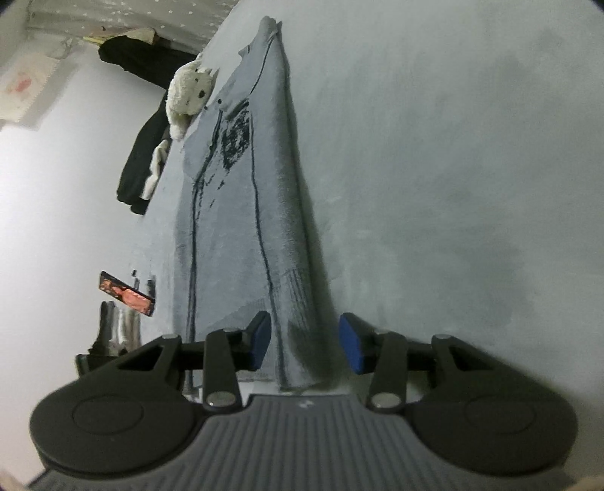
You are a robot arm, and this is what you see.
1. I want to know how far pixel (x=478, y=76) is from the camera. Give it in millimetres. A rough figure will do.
It's roughly 100 mm from the lens.
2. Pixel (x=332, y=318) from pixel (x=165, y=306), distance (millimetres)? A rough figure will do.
I'd say 430 mm.
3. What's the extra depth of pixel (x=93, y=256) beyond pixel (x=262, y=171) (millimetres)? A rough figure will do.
by 1305 mm
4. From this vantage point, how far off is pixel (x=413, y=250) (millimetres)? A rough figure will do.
Looks like 124 mm.
